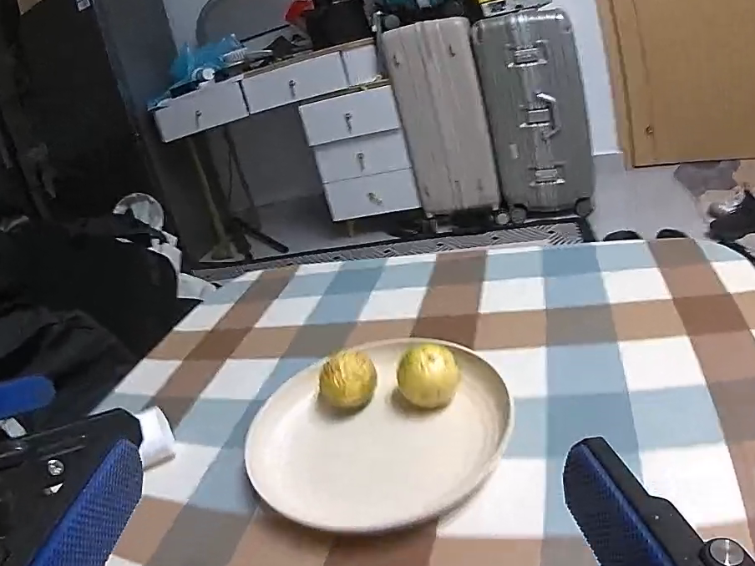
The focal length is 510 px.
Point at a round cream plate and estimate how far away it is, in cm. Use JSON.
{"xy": [392, 464], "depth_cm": 37.3}
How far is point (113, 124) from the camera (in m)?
2.138
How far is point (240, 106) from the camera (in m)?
2.037
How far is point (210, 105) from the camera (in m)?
2.057
